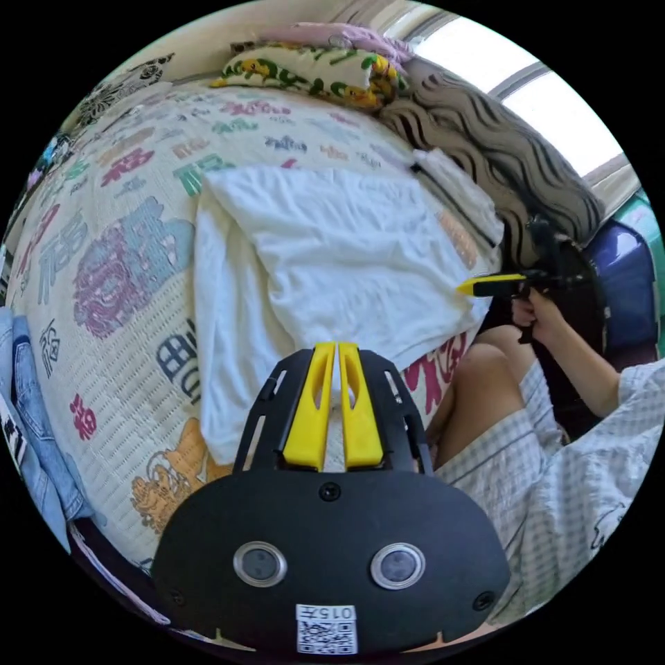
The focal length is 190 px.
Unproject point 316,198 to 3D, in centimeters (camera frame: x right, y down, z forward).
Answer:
(-2.8, -20.3, 23.6)

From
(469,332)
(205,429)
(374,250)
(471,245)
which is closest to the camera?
(205,429)

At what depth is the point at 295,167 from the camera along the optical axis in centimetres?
23.9

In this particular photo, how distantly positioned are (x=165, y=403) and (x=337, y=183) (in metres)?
0.381

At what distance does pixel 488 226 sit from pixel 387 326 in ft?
1.747

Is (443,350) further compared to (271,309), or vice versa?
(443,350)

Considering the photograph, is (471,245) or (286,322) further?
(471,245)

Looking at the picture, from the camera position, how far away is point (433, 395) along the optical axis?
263 mm

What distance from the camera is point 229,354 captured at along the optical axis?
161mm

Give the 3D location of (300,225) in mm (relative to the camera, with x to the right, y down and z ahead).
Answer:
(-42, -137, 209)

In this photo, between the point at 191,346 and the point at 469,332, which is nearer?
the point at 191,346

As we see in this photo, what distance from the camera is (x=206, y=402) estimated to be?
144 mm

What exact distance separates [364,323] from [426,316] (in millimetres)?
106

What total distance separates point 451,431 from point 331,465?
0.760ft

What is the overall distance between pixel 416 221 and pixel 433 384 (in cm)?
28.9

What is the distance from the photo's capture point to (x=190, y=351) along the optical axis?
15.1 cm

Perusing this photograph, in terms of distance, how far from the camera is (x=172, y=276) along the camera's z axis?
0.499ft

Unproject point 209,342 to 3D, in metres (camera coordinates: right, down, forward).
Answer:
(-0.112, 0.003, 0.152)

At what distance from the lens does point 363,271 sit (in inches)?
9.02

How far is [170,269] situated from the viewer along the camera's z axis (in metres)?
0.152

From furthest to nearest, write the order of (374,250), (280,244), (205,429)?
(374,250) → (280,244) → (205,429)

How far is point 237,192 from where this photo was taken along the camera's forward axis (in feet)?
0.584

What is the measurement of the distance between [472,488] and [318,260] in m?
0.370
